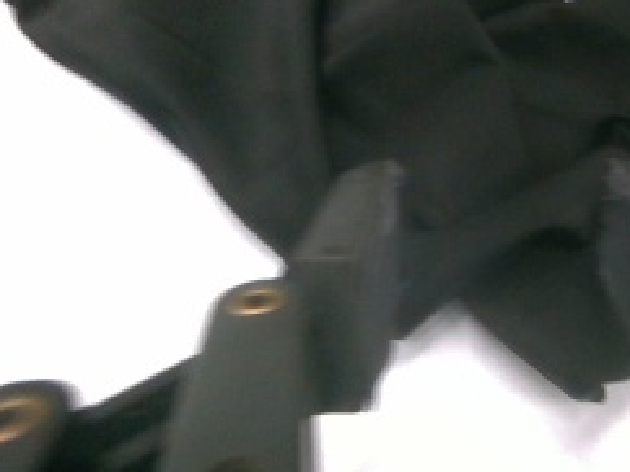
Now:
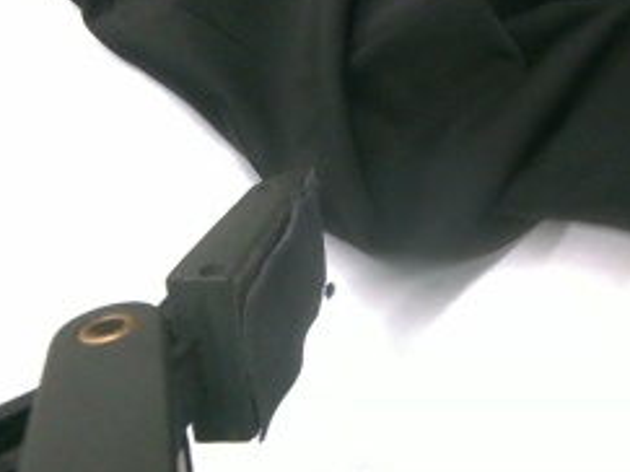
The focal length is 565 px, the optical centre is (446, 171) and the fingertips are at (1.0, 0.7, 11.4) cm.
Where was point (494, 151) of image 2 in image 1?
[478, 167]
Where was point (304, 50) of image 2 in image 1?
[270, 55]
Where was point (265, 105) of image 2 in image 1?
[227, 116]
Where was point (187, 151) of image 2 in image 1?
[139, 167]
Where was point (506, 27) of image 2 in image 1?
[487, 30]
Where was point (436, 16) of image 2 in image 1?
[414, 20]
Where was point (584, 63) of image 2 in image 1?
[570, 69]
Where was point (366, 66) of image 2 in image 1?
[341, 73]
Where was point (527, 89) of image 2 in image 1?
[509, 96]
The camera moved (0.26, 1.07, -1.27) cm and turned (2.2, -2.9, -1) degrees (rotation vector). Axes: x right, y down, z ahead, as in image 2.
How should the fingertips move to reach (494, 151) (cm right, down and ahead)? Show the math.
Match in image 1: (478, 167)
Lens distortion: small
Corrected for the turn = (478, 167) rotated by (-2.2, 2.9, 1) degrees = (507, 190)
Disparity in y = 190 - 151 = 39 px
Pixels from centre = 190 - 171 = 19 px
Depth = (focal length * move down - pixels from centre * move ahead) / disparity = (565 * 1.07 - 19 * (-1.27)) / 39 = (604.55 - (-24.13)) / 39 = 628.68 / 39 = 16.1 cm
Right of the camera = (x - centre x) * depth / focal length = (494 - 446) * 16.1 / 565 = 1.4 cm
Down from the camera = (y - centre y) * depth / focal length = (151 - 171) * 16.1 / 565 = -0.6 cm
Offset = (right, down, depth) - fingertips = (1.4, -0.6, 16.1) - (1.0, 0.7, 11.4) = (0.4, -1.3, 4.7) cm
Between the fingers? no
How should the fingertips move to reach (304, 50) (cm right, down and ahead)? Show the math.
Match in image 1: (270, 55)
Lens distortion: small
Corrected for the turn = (270, 55) rotated by (-2.2, 2.9, 1) degrees = (304, 76)
Disparity in y = 76 - 50 = 26 px
Pixels from centre = 76 - 171 = -95 px
Depth = (focal length * move down - pixels from centre * move ahead) / disparity = (565 * 1.07 - (-95) * (-1.27)) / 26 = (604.55 - 120.65) / 26 = 483.9 / 26 = 18.6 cm
Right of the camera = (x - centre x) * depth / focal length = (304 - 446) * 18.6 / 565 = -4.7 cm
Down from the camera = (y - centre y) * depth / focal length = (50 - 171) * 18.6 / 565 = -4.0 cm
Offset = (right, down, depth) - fingertips = (-4.7, -4.0, 18.6) - (1.0, 0.7, 11.4) = (-5.7, -4.7, 7.2) cm
Between the fingers? no
